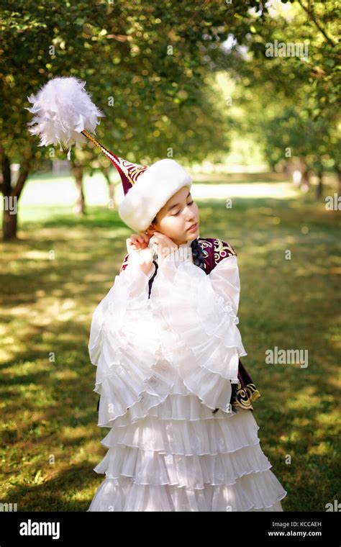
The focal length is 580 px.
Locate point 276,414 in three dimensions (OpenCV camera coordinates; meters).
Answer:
(0.98, 1.30, 5.40)

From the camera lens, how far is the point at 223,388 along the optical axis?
2.90 meters

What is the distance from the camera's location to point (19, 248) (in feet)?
43.8

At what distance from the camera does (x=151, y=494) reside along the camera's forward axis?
2.91 m

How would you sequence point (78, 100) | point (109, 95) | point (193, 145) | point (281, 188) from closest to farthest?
point (78, 100) < point (109, 95) < point (193, 145) < point (281, 188)

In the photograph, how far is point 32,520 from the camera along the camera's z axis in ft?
11.1

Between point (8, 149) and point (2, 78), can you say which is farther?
point (8, 149)

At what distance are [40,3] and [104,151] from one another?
91.3 inches

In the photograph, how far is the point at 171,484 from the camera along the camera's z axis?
2.89m

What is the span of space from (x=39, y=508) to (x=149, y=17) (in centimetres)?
440

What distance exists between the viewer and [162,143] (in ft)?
35.7

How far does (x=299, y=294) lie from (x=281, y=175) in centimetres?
4129

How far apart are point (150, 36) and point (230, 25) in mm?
789

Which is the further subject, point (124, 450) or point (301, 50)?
point (301, 50)

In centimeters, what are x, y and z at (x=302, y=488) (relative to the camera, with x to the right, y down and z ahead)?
(95, 154, 417)

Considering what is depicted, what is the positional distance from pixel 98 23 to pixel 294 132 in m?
12.6

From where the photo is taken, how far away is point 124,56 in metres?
6.71

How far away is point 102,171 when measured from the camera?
909 centimetres

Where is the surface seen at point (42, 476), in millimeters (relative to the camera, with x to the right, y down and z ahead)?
(-945, 1504, 4305)

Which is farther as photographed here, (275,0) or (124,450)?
(275,0)

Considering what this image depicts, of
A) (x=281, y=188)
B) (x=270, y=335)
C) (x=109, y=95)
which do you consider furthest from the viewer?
(x=281, y=188)

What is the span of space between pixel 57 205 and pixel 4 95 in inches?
733

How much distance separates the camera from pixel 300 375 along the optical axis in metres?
6.41
